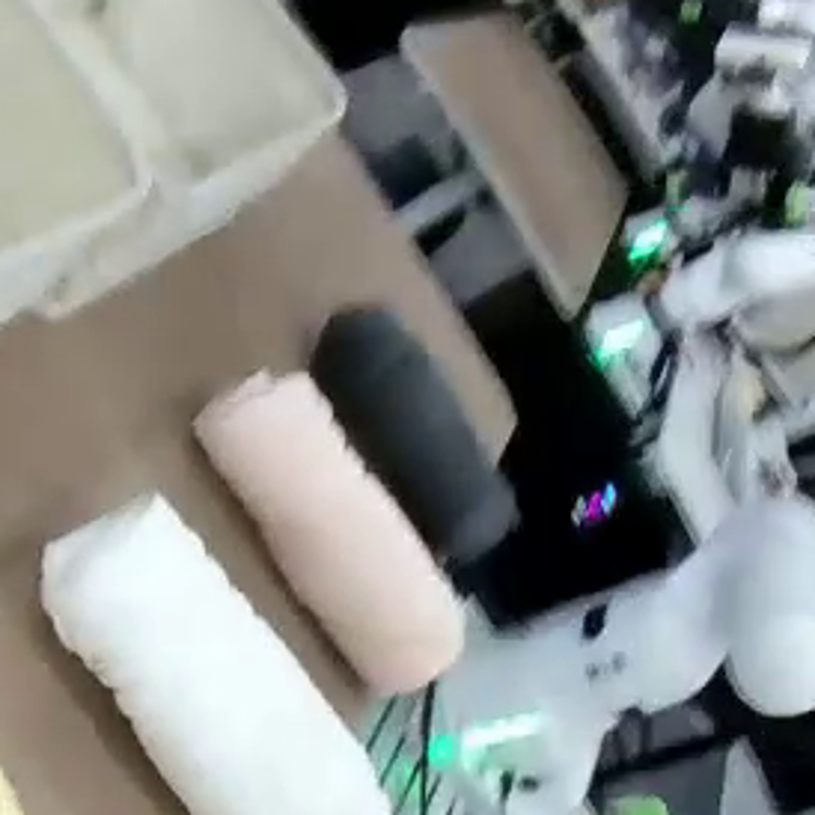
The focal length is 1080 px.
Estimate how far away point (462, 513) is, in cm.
78.2
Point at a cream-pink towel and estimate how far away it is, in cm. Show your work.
Position in the image: (340, 542)
Endpoints: (237, 388), (433, 676)
Size in pixels = sqrt((433 - 237)**2 + (676 - 388)**2) = 348 px
Real size ~ 21.4 cm
Distance from the camera = focal length * real size / size in pixels = 1080 * 21.4 / 348 = 66.4 cm
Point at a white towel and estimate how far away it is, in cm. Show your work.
Position in the image: (269, 771)
Endpoints: (147, 747), (284, 646)
Size in pixels = sqrt((284 - 147)**2 + (747 - 646)**2) = 170 px
Real size ~ 8.2 cm
Distance from the camera = focal length * real size / size in pixels = 1080 * 8.2 / 170 = 52.1 cm
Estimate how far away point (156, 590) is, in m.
0.48
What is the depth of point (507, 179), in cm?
187.6
